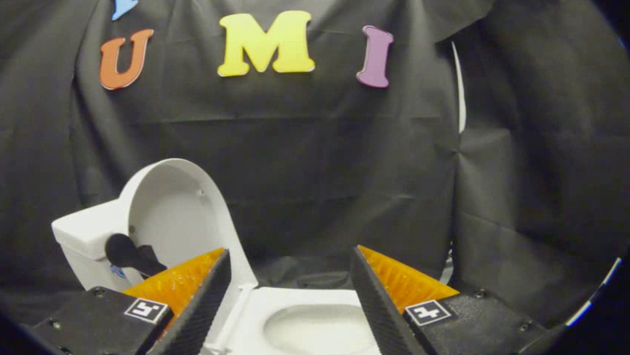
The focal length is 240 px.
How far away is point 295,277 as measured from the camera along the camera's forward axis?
3.779 feet

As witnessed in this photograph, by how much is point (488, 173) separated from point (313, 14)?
38.35 inches

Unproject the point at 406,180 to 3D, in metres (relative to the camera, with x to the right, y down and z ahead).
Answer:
(0.406, 0.019, 1.015)

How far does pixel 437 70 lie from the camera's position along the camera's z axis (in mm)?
814

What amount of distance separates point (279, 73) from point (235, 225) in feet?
2.576

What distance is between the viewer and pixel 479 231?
67.8cm

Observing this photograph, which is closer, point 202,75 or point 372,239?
point 202,75

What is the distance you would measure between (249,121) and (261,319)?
78.6 cm

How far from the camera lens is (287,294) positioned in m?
0.528

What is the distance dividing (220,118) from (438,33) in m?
1.025

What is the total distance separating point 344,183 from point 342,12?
2.847 feet

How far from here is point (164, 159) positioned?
0.882m

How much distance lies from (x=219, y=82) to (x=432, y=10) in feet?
3.315

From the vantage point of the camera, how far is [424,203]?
0.994m

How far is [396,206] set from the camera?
104.9 cm

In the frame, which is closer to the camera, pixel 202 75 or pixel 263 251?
pixel 202 75

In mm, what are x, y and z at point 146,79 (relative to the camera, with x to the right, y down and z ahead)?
(-719, -467, 751)

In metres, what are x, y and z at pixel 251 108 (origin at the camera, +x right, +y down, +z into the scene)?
(-0.246, -0.305, 0.874)

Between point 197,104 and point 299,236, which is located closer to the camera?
point 197,104

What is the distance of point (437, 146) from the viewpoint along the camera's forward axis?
920mm

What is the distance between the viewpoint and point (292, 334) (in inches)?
18.43
